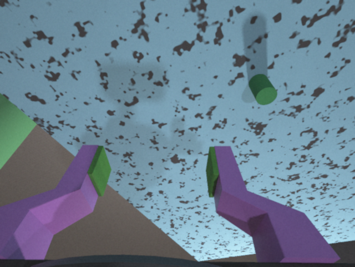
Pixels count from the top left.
<question>Where along the depth axis is the cap located at 262,89, counting from the camera?</question>
<answer>about 0.148 m</answer>
<question>Where along the depth axis is pixel 104,13, counting from the camera?</question>
<answer>about 0.134 m</answer>
<question>Where along the depth axis is pixel 295,9, counting from the camera?</question>
<answer>about 0.133 m</answer>
<question>Where along the depth axis is pixel 215,8, counting from the camera?</question>
<answer>about 0.132 m</answer>
<question>Where along the depth axis is pixel 167,77, counting from the camera?</question>
<answer>about 0.165 m</answer>
<question>Where along the depth axis is pixel 215,54, counting from the camera?</question>
<answer>about 0.153 m</answer>
